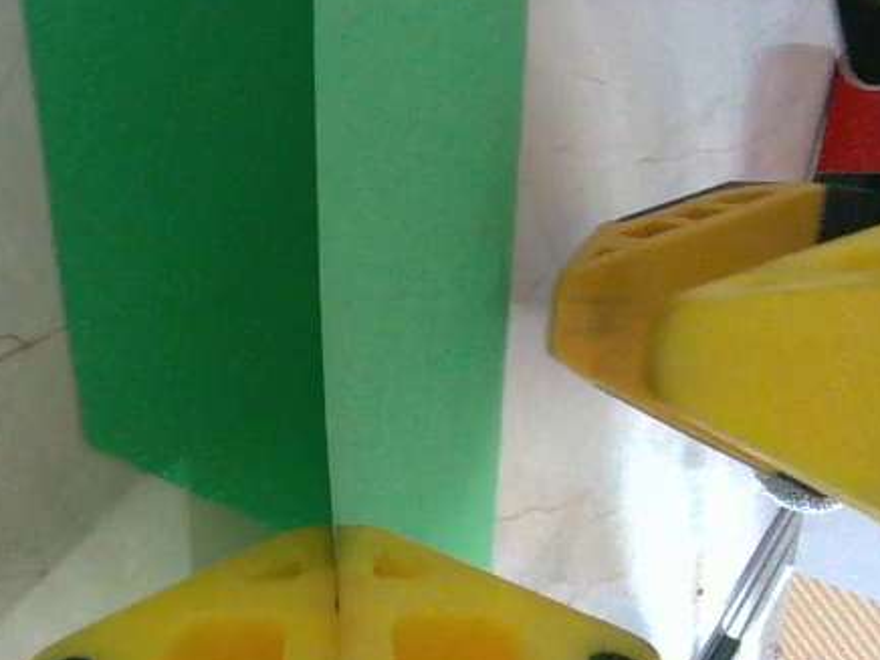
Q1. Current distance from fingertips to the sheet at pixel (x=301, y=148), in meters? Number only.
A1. 0.051

